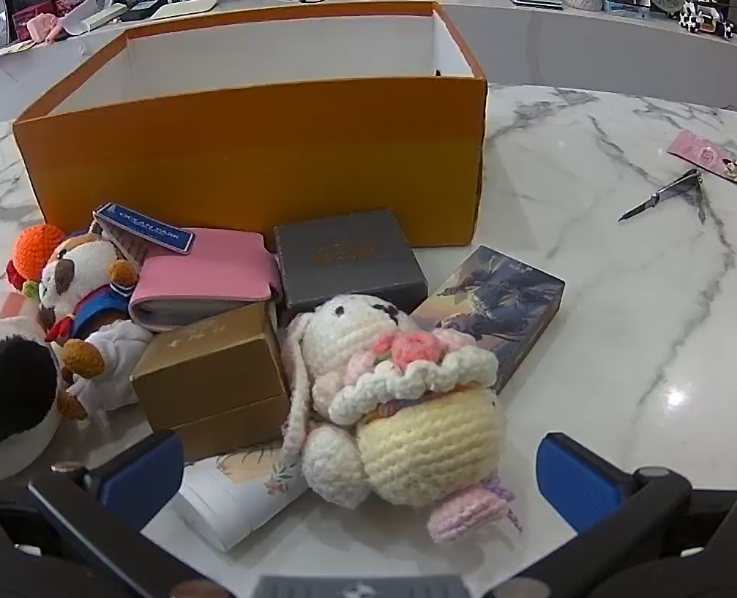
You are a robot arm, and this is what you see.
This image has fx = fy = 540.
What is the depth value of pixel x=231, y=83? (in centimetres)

49.4 centimetres

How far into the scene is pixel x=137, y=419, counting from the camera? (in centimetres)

26.2 centimetres

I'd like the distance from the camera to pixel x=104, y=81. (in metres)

0.396 metres

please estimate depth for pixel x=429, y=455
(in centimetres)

17.8 centimetres

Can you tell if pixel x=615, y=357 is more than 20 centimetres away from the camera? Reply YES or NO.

YES

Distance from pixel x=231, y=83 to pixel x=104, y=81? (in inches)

5.3 inches

